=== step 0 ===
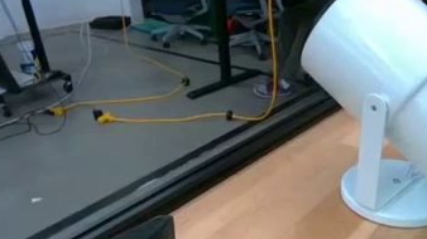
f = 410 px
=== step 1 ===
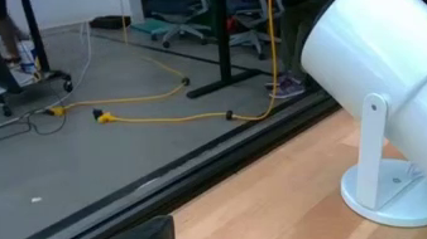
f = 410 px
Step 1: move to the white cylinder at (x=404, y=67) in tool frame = right by 8 cm; up by 2 cm; forward by 21 cm
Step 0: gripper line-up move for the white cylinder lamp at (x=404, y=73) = right by 8 cm; up by 2 cm
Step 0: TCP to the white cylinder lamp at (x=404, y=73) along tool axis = 21 cm
